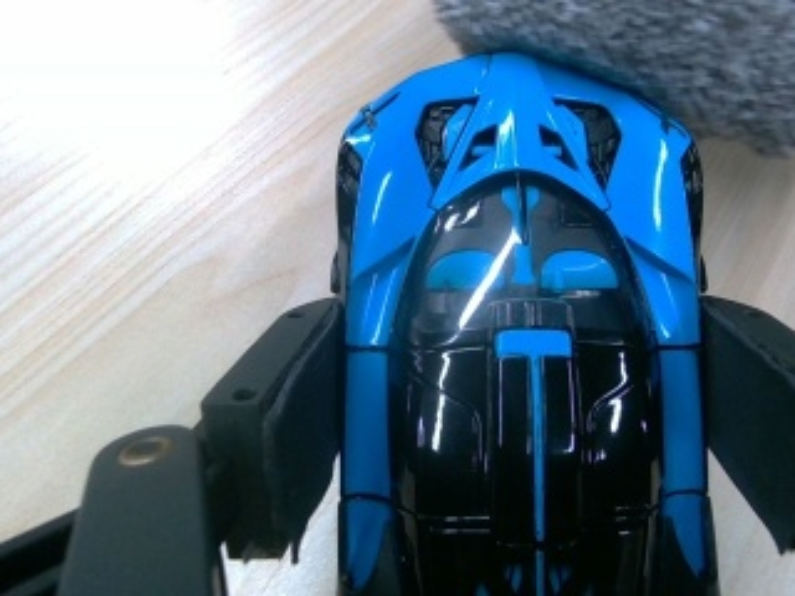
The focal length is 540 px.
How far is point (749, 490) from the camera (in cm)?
7.5
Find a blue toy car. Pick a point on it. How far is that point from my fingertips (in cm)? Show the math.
Where the fingertips would meet: at (516, 329), depth ≈ 11.2 cm
Blue toy car: at (515, 266), depth ≈ 8.2 cm
Ahead = object depth - fingertip depth = 8.2 - 11.2 = -3.0 cm
Right of the fingertips ≈ -0.3 cm
Down from the fingertips ≈ -1.1 cm
Distance = sqrt(ahead^2 + right^2 + down^2) = sqrt((-3.0)^2 + (-0.3)^2 + (-1.1)^2) = 3.2 cm
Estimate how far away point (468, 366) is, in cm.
7.7
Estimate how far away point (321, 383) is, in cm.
7.8
